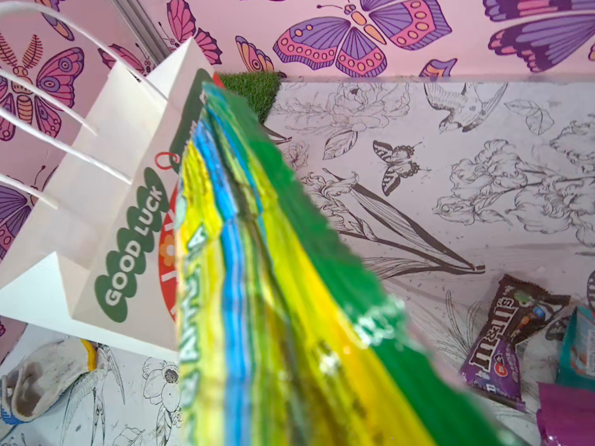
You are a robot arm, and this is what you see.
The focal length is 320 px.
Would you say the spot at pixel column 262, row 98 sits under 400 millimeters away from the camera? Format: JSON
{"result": false}

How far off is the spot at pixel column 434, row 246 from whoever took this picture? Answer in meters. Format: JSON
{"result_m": 0.392}

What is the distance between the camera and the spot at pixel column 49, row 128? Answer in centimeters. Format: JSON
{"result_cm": 57.1}

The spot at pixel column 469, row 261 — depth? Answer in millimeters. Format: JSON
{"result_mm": 372}

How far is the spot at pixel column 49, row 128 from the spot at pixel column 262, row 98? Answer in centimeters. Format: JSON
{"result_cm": 39.4}

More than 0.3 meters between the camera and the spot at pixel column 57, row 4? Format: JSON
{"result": true}

